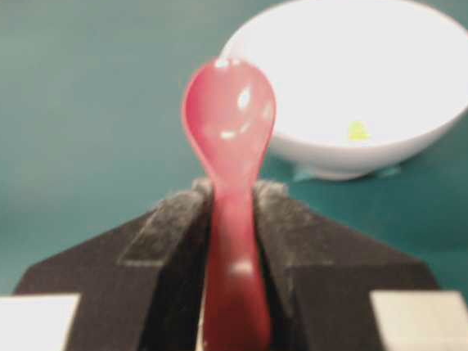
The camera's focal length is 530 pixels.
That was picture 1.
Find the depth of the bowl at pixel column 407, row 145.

The range from the camera to the bowl at pixel column 407, row 145 is 10.7 inches.

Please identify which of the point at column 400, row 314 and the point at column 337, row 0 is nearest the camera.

Looking at the point at column 400, row 314 and the point at column 337, row 0, the camera sits closer to the point at column 400, row 314.

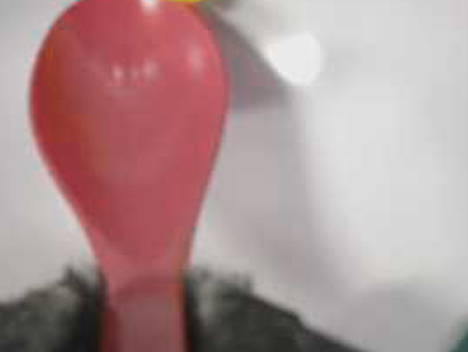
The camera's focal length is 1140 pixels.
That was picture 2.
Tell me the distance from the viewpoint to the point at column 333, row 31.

From where the picture was taken, the point at column 333, row 31 is about 8.6 inches away.

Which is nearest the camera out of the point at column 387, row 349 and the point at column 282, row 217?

Between the point at column 387, row 349 and the point at column 282, row 217, the lens is nearest to the point at column 387, row 349.

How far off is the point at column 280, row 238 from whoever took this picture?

The point at column 280, row 238 is at a depth of 8.5 inches.

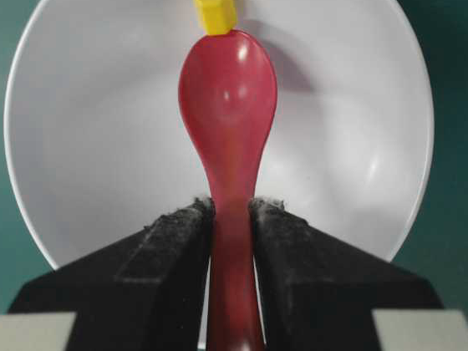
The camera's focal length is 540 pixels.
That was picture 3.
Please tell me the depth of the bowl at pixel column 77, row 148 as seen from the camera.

In this image, the depth of the bowl at pixel column 77, row 148 is roughly 8.7 inches.

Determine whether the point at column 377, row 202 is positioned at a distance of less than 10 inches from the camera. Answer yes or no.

Yes

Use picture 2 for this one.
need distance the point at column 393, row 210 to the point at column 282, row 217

The straight-line distance between the point at column 393, row 210 and the point at column 282, row 217 is 1.0 inches.

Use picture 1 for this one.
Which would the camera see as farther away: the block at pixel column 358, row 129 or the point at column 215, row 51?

Of the block at pixel column 358, row 129 and the point at column 215, row 51, the one farther from the camera is the point at column 215, row 51.

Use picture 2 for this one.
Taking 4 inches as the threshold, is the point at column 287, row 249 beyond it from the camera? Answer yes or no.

Yes

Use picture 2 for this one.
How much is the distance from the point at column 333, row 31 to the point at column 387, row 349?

A straight line from the point at column 333, row 31 to the point at column 387, row 349 would be 2.7 inches long.

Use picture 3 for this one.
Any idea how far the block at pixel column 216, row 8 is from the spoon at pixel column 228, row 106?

The estimated distance from the spoon at pixel column 228, row 106 to the block at pixel column 216, row 8 is 1.4 inches.

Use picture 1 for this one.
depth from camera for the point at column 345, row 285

Relative to the camera, the point at column 345, row 285 sits at a depth of 3.2 inches.

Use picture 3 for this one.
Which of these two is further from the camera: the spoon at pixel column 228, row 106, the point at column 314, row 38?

Checking the spoon at pixel column 228, row 106 against the point at column 314, row 38, the farther from the camera turns out to be the point at column 314, row 38.

